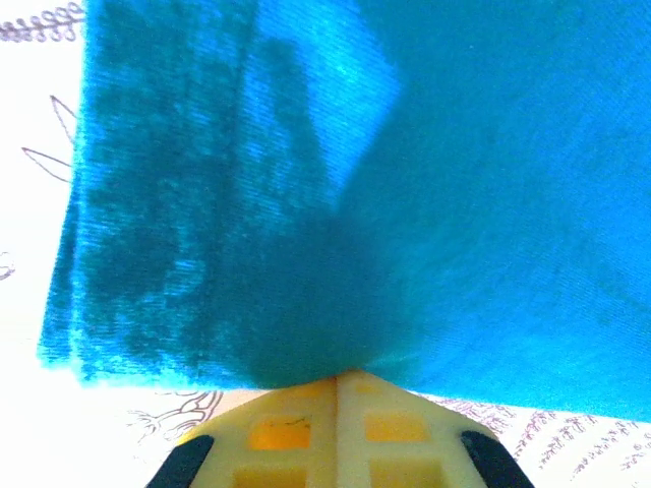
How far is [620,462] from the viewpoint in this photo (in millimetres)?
137

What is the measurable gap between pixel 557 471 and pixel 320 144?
137 millimetres

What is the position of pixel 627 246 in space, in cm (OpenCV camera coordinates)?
(6.9, 0.0, 9.1)

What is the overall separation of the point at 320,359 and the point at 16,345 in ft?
0.189

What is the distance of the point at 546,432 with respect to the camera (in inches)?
4.72

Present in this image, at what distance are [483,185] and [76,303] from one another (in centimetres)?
7.8

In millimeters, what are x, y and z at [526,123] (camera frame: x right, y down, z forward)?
(38, -24, 76)

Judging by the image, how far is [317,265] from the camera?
7.8 centimetres

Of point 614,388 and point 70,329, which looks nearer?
point 70,329

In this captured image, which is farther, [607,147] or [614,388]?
[614,388]

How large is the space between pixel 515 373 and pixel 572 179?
0.051m

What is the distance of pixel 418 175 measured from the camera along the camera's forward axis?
7.5 cm

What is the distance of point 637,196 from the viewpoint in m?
0.086

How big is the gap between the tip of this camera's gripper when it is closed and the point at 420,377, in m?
0.020

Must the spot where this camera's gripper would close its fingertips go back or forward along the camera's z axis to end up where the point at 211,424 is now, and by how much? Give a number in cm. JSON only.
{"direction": "back", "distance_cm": 2.6}

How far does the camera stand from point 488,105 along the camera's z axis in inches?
2.88

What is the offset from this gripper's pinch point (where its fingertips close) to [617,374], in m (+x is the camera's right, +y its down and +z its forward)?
(0.078, 0.002, 0.015)

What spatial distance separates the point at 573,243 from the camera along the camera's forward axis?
89mm

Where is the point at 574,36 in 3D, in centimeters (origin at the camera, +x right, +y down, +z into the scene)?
(4.5, -3.8, 7.2)

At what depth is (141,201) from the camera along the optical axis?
0.209 feet

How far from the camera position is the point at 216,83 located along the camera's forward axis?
0.200ft

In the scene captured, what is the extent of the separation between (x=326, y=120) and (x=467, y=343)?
0.061 meters

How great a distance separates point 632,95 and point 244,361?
94 mm

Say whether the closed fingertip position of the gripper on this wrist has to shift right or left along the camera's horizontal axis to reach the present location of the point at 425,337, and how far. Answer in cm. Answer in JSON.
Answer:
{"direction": "right", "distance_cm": 2.0}

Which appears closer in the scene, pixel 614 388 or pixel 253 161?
pixel 253 161
